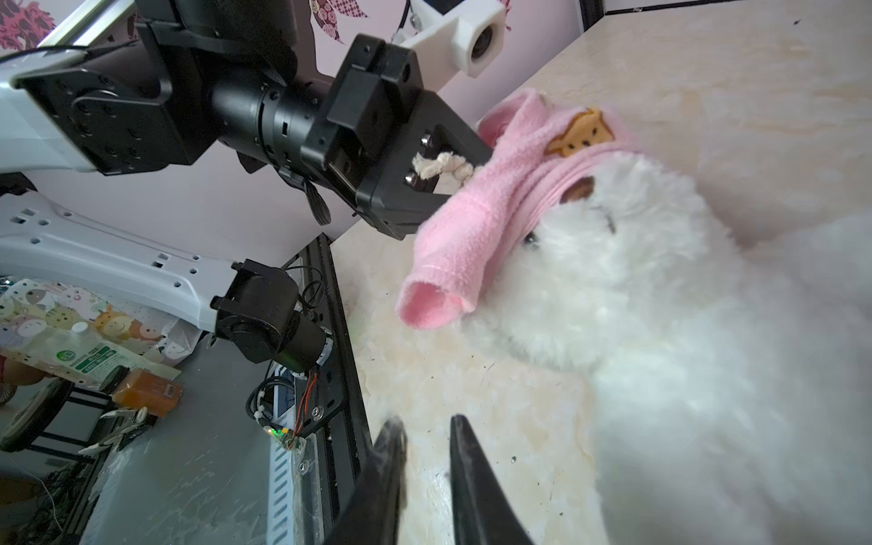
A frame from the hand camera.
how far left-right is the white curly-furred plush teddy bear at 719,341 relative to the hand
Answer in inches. right by 3.8 in
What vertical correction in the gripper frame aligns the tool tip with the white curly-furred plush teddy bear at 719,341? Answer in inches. up by 0.8 in
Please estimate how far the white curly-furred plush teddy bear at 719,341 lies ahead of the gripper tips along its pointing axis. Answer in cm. 1.4 cm
